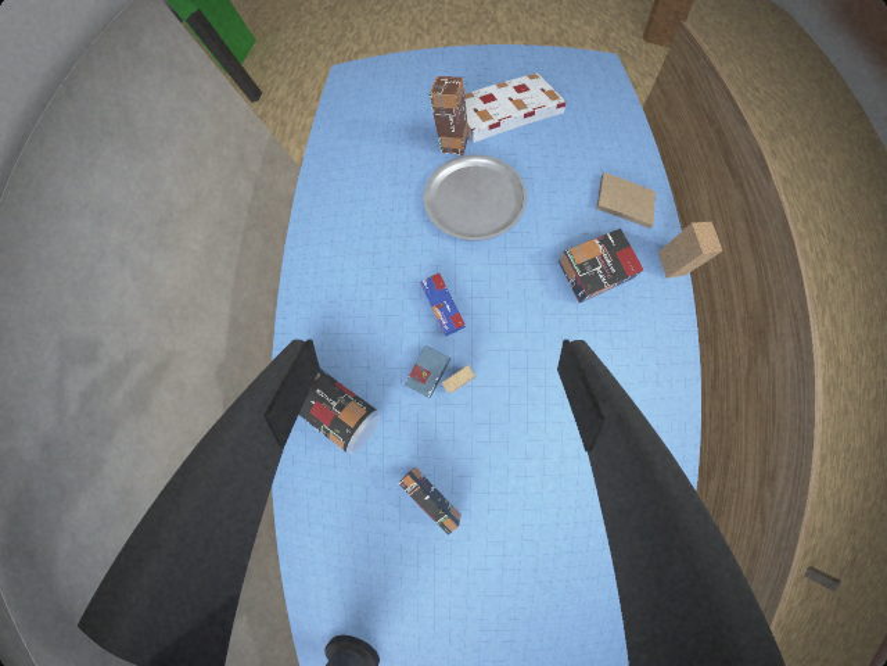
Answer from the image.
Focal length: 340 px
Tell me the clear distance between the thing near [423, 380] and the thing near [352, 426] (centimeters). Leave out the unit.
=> 4.6
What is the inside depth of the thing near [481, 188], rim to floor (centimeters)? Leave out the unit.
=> 1.1
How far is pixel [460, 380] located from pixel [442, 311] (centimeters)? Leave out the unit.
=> 9.5
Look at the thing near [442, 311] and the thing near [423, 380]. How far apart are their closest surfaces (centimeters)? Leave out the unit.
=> 2.3
